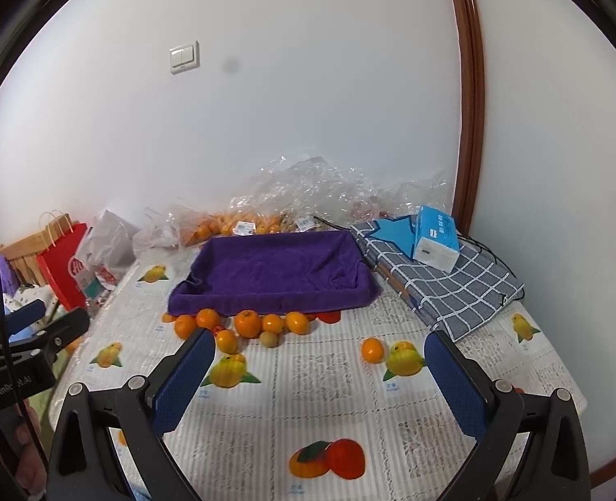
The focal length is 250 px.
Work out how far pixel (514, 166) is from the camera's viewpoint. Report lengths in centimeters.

44.7

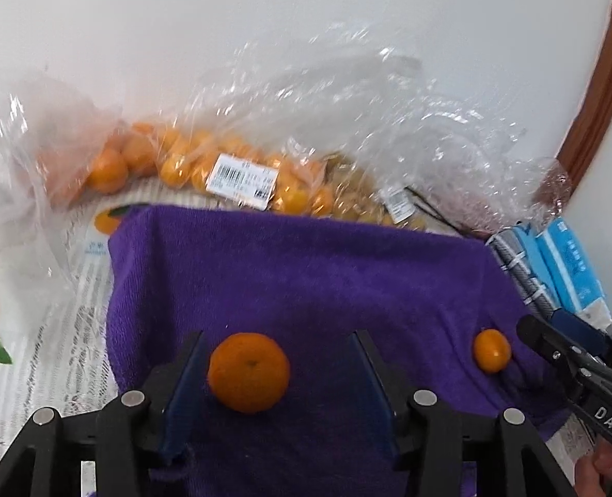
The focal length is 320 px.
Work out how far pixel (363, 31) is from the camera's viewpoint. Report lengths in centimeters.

29.6

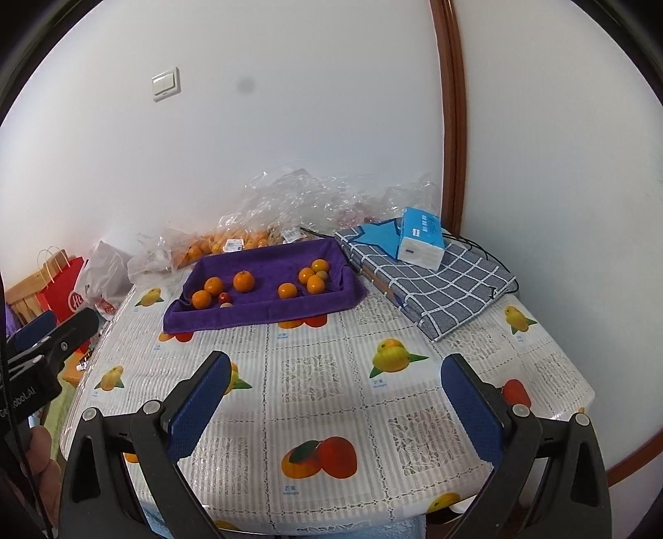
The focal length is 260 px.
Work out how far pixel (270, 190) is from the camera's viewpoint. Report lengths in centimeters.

65.1

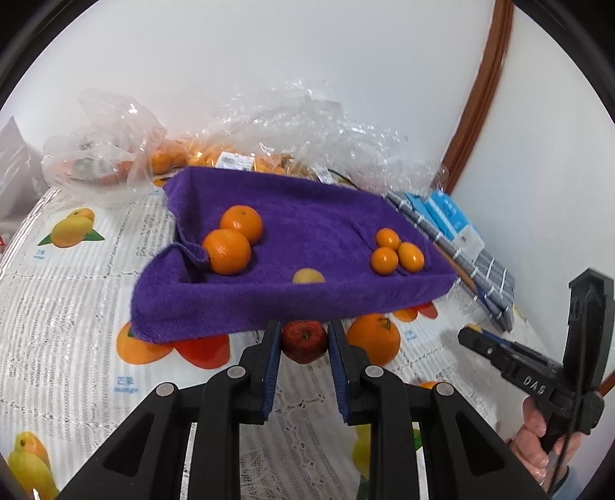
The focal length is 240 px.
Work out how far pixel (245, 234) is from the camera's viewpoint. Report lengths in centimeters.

21.0

